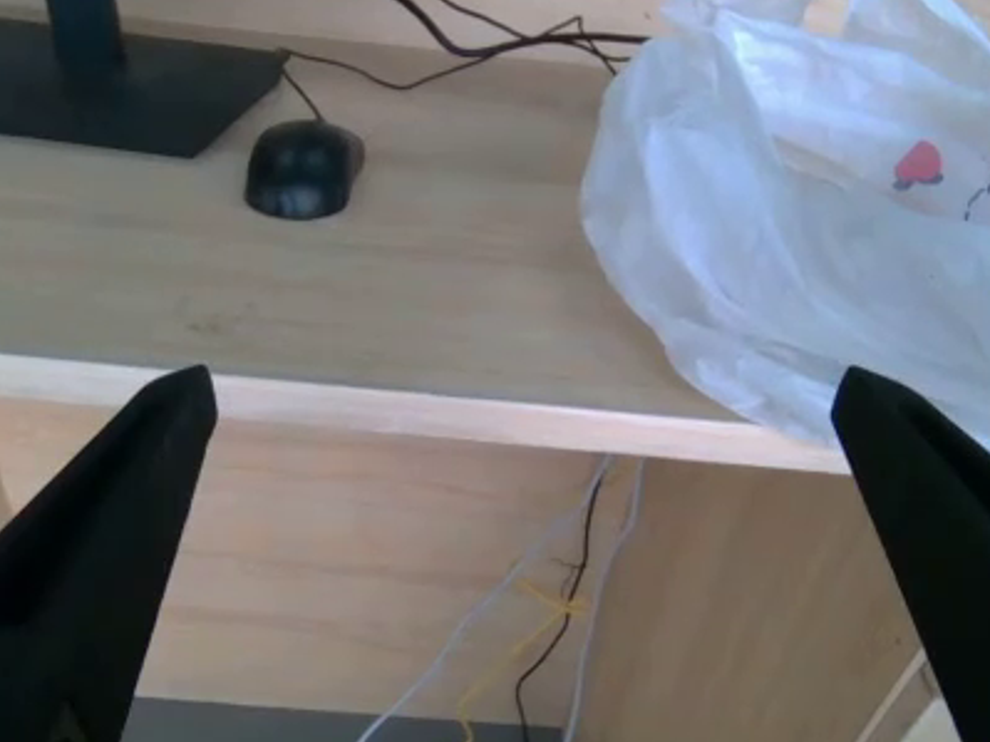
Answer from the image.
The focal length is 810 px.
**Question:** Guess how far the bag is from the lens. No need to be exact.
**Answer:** 252mm

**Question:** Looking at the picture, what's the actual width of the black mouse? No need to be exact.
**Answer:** 50mm

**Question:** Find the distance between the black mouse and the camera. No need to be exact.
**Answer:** 404mm

